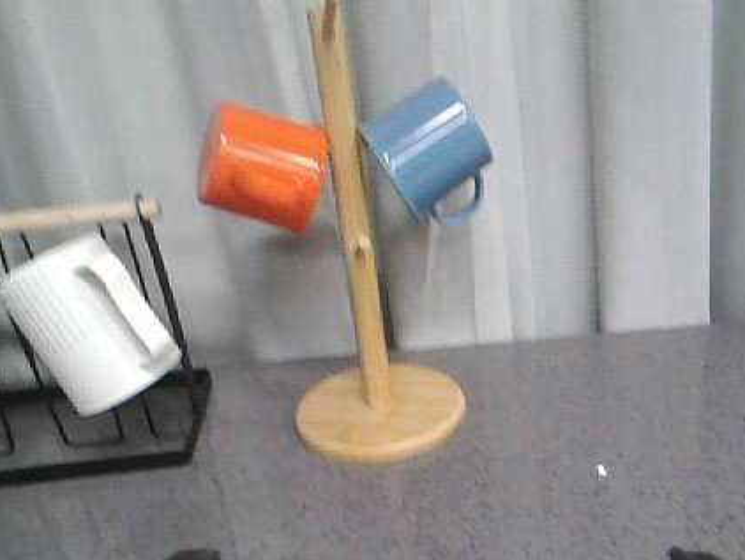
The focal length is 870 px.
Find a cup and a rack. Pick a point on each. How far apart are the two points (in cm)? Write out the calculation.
Cup: pixel (71, 299), depth: about 57.8 cm
Rack: pixel (9, 428), depth: about 68.3 cm
Difference in the image plane: about 12.7 cm
Depth difference = 68.3 - 57.8 = 10.5 cm
Distance = sqrt(difference in the image plane^2 + depth difference^2) = sqrt(12.7^2 + 10.5^2) = 16.5 cm
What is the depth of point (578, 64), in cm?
67.7
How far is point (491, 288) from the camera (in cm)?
76.1
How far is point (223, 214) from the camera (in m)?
0.730
